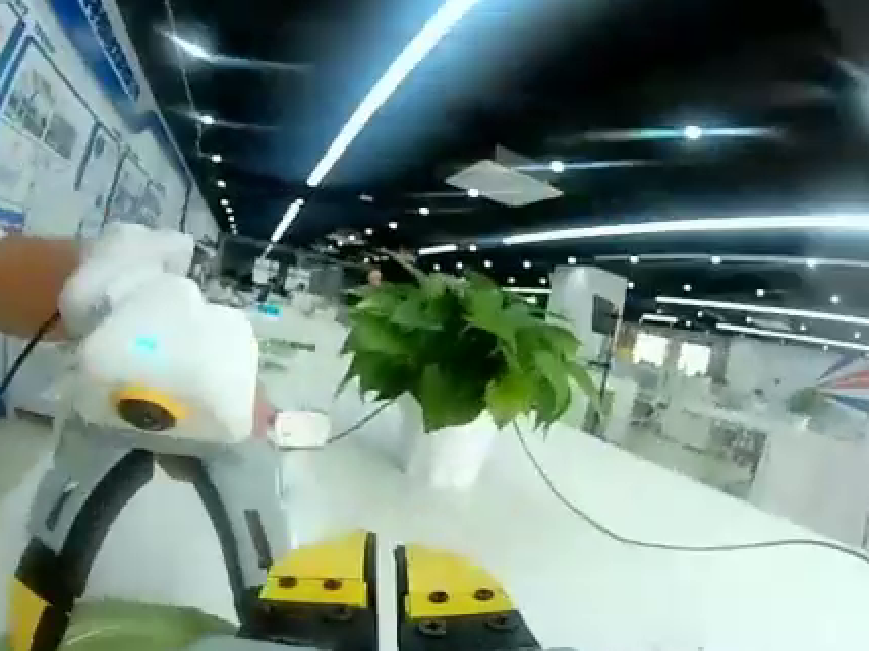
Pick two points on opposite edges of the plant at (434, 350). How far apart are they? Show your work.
Physical size ≈ 31.4 cm
Endpoints: (347, 338), (585, 371)
Size in pixels = √((585 − 347)² + (371 − 338)²) = 240 px
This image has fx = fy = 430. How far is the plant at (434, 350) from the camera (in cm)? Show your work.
Distance from the camera = focal length × physical size ÷ size in pixels = 430 × 31.4 ÷ 240 = 56.3 cm
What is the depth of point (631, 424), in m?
4.16
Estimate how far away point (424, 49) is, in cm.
226.5
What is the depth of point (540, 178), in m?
3.89
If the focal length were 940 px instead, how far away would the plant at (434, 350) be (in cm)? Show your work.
Distance from the camera = focal length × physical size ÷ size in pixels = 940 × 31.4 ÷ 240 = 123.0 cm
